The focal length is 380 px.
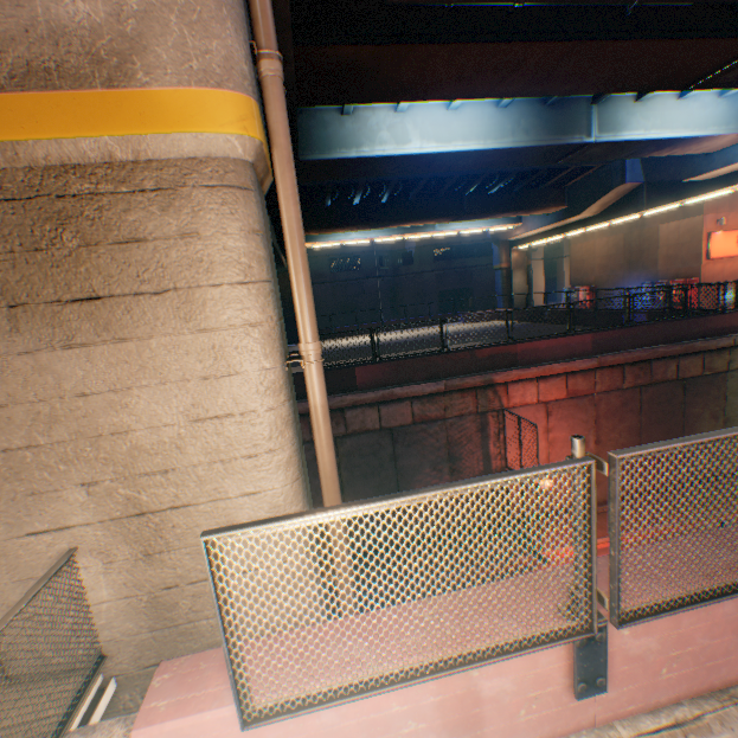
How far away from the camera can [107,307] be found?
3.18 meters

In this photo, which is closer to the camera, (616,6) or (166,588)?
(166,588)

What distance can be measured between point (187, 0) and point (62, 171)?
163 cm

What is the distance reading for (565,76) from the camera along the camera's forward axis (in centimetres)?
874

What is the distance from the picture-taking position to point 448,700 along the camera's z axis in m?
2.54

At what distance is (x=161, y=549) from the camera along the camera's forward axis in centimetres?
359

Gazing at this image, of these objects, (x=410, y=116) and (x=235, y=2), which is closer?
(x=235, y=2)

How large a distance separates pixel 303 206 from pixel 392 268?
85.5ft

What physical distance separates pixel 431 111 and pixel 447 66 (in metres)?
5.08

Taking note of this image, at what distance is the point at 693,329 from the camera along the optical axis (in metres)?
15.0

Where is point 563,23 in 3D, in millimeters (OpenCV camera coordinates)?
(3809, -6780, 7400)

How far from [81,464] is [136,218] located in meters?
2.18

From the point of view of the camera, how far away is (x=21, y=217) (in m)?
2.99

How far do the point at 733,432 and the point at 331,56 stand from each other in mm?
8382

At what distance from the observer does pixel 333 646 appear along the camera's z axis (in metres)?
2.61

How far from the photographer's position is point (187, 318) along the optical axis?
330 centimetres

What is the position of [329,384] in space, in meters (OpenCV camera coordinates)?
(-1.34, 0.53, 12.99)

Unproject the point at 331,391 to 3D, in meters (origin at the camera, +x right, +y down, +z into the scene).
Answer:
(-1.30, 0.77, 13.04)

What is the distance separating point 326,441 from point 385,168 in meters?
12.5

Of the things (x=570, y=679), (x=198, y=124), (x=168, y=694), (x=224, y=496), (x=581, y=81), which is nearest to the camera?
(x=168, y=694)

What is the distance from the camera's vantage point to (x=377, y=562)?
13.8 metres

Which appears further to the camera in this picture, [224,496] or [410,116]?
[410,116]

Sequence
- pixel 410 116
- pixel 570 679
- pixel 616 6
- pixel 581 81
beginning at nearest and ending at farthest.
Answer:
pixel 570 679
pixel 616 6
pixel 581 81
pixel 410 116
